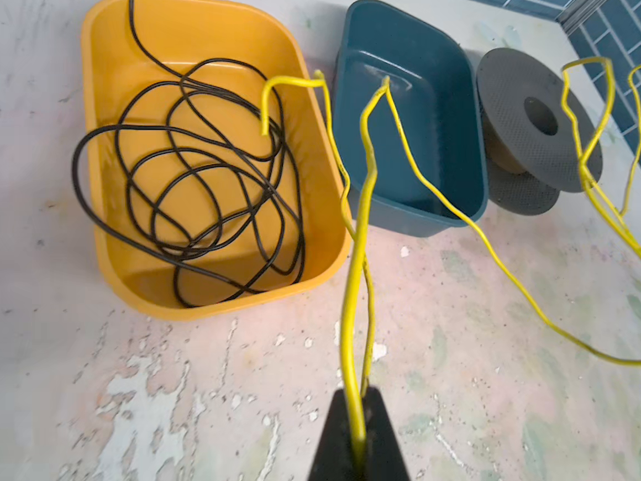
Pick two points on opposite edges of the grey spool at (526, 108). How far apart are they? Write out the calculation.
True span ≈ 19.9 cm
Edges: (519, 51), (538, 208)
Span in the image = √((538 - 519)² + (208 - 51)²) = 158 px
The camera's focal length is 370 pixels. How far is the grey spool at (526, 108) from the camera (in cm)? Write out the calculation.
Depth = focal length × true span / span in the image = 370 × 19.9 / 158 = 46.6 cm
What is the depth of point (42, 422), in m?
0.22
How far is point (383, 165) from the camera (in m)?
0.41
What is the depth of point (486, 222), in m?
0.44
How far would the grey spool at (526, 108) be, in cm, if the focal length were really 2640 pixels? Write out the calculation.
Depth = focal length × true span / span in the image = 2640 × 19.9 / 158 = 332.5 cm
